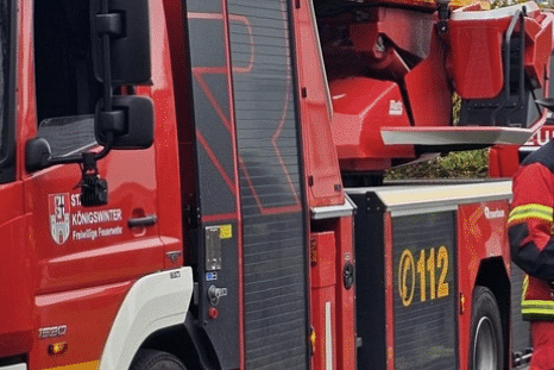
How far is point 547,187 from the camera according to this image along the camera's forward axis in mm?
7263

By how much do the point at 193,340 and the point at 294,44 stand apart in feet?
5.39

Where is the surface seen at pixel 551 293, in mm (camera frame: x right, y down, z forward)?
(1154, 457, 7247)

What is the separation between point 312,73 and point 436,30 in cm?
285

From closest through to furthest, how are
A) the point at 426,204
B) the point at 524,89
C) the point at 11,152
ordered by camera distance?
the point at 11,152
the point at 426,204
the point at 524,89

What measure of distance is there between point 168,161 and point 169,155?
0.08 ft

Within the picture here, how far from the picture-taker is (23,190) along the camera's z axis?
6019 millimetres

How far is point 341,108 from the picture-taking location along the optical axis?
9.87m

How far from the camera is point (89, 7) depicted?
626 centimetres

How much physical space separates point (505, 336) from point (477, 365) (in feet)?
1.99

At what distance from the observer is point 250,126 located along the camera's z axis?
752 cm

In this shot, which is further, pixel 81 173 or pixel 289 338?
pixel 289 338

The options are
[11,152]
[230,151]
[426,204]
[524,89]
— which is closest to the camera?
[11,152]

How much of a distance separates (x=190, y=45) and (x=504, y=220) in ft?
12.4

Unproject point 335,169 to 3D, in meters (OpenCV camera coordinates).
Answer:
(0.28, -0.07, 8.34)

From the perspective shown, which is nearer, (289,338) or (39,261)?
(39,261)

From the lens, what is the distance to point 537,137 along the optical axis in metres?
17.4

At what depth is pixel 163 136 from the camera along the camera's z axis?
6871mm

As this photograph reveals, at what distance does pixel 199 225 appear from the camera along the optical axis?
708 centimetres

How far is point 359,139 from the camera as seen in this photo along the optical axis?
982cm

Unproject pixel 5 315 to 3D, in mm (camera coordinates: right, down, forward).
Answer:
(-911, 439, 5908)

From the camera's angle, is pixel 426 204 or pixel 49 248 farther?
pixel 426 204

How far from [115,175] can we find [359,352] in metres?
2.42
